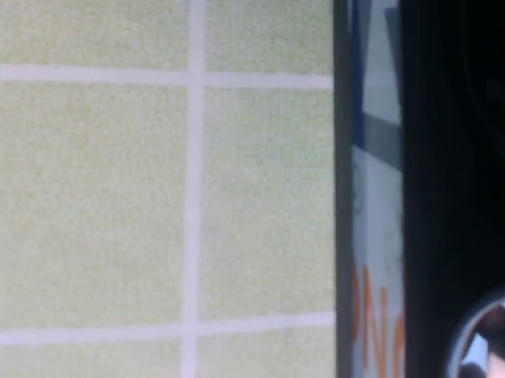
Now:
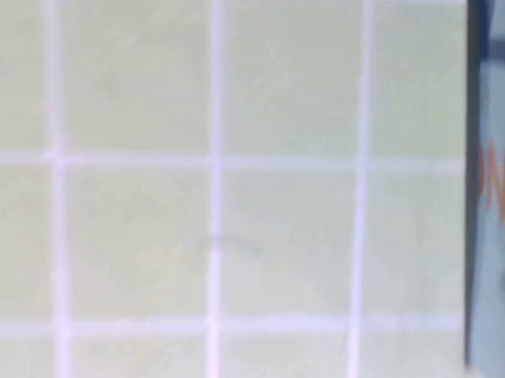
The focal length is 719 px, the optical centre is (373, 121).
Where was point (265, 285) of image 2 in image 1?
out of view
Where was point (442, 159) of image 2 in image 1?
[311, 310]
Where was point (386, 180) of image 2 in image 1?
[229, 347]
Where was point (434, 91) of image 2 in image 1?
[298, 215]
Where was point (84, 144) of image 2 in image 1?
out of view
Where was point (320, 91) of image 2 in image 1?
[122, 224]
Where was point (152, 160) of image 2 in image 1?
out of view
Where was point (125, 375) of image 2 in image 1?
out of view
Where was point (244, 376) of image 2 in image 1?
out of view
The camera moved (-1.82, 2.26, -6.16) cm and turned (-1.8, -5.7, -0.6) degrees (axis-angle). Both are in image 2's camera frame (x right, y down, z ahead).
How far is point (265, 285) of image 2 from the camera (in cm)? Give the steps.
Same point in image 1: out of view, so can't triangulate
Depth ≈ 20.7 cm
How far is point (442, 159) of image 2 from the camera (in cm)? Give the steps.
Same point in image 1: (311, 310)
Lens distortion: small
With the camera's turn undone = (311, 310) rotated by (1.8, 5.7, 0.6) degrees = (381, 285)
Disparity in y = 285 − 159 = 126 px
Pixels from centre = 285 − 121 = 164 px
Depth = (focal length × move down − pixels from centre × move ahead) ÷ disparity = (719 × 2.26 − 164 × (-6.16)) ÷ 126 = (1624.94 − (-1010.24)) ÷ 126 = 2635.18 ÷ 126 = 20.9 cm
